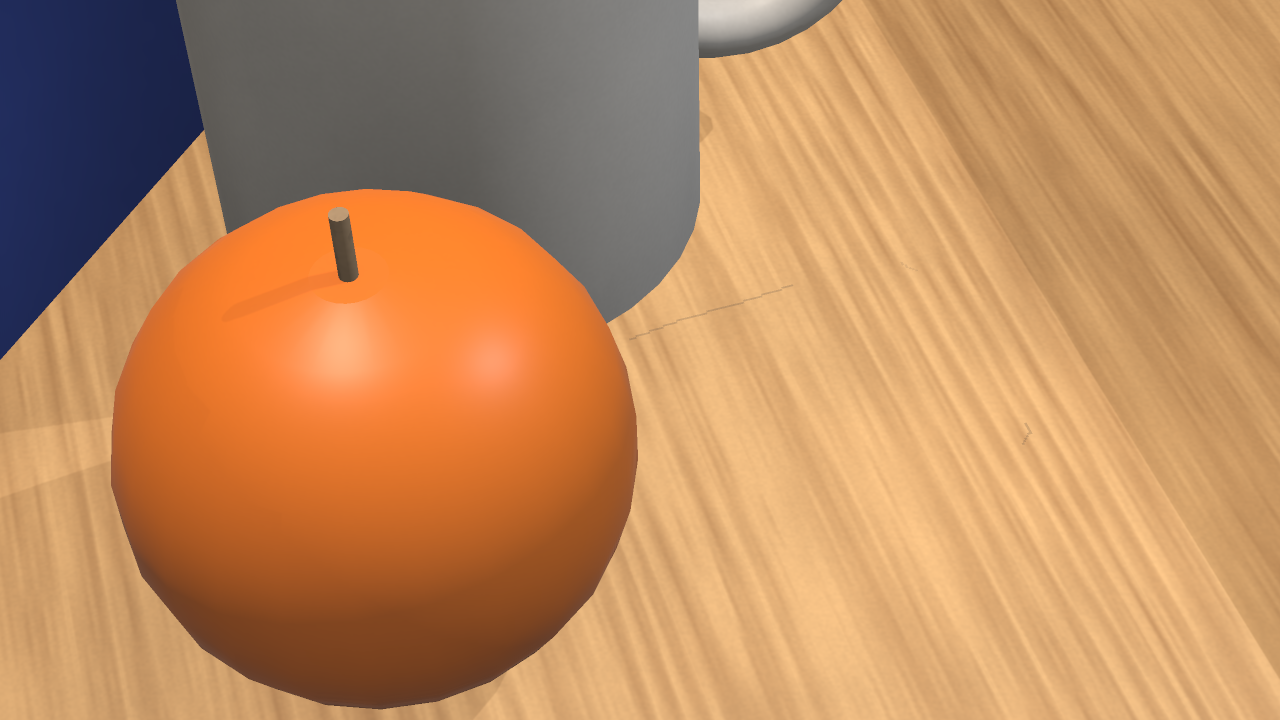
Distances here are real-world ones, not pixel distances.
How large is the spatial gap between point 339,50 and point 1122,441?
0.129 metres

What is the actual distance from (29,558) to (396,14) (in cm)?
9.7

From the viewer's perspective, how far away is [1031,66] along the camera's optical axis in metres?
0.400

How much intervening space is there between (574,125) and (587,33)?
0.016 m

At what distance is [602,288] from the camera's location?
35.3 centimetres

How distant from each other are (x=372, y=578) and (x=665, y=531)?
0.070 m

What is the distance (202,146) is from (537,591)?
14.3 cm

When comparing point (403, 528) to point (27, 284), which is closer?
point (403, 528)

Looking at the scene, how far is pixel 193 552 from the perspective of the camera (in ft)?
0.901

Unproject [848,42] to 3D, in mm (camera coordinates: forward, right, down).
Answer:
(406, 37, -57)

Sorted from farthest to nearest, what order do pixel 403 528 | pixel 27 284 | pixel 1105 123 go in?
pixel 1105 123
pixel 27 284
pixel 403 528

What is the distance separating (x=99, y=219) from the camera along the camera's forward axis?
37.2 cm

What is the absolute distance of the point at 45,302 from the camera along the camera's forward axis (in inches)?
14.34

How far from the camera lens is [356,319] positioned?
273 mm

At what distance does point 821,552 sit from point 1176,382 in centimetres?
6.4

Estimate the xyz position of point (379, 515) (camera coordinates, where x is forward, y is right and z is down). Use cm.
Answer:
(26.7, -3.1, 1.8)

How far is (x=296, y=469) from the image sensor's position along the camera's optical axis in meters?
0.267

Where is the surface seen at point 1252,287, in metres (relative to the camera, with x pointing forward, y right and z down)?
(0.361, 0.097, -0.012)

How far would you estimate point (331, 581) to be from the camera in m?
0.269

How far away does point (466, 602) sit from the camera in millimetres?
275

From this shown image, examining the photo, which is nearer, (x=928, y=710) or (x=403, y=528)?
(x=403, y=528)

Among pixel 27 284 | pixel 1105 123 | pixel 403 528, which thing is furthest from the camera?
pixel 1105 123
